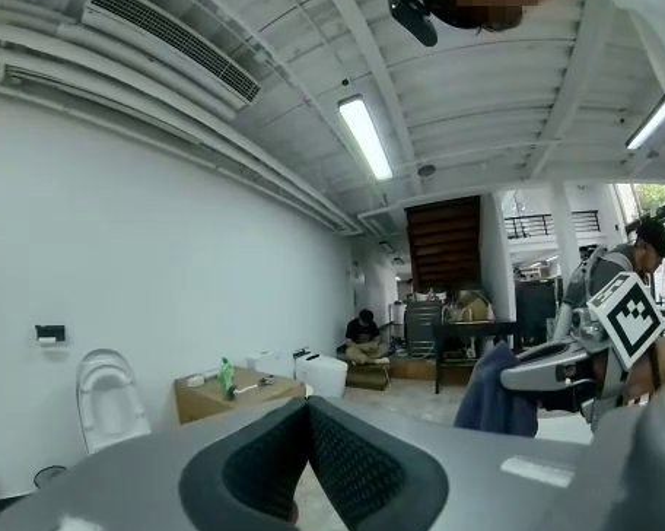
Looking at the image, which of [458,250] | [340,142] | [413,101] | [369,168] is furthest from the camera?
[458,250]

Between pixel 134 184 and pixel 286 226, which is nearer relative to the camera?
pixel 134 184

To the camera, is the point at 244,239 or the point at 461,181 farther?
the point at 461,181

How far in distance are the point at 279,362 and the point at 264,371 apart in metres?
0.23

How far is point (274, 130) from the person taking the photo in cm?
201.4

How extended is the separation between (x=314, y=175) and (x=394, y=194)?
4.335 feet

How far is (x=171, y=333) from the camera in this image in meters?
1.32

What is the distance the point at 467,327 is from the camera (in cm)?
230.6

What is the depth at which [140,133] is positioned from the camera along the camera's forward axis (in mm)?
1195

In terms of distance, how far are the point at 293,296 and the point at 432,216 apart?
8.999 ft

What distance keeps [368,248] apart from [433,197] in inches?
91.41

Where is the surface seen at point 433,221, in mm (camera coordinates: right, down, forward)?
(1819, -815, 3835)

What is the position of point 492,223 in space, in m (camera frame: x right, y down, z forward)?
(2.459, -0.678, 3.064)

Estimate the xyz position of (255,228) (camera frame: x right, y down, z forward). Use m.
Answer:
(-0.832, -0.421, 2.327)

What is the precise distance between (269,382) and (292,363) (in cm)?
129.0

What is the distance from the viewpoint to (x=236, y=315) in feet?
6.30

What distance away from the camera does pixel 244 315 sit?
199.7cm

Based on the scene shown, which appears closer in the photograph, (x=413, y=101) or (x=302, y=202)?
(x=413, y=101)

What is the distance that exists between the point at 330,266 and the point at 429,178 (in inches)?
82.42

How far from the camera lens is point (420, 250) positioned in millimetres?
4287

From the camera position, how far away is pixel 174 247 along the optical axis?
1.46m

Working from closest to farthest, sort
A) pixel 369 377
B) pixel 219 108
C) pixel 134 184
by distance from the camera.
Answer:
pixel 134 184 → pixel 219 108 → pixel 369 377

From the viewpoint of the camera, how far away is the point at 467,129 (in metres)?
2.03
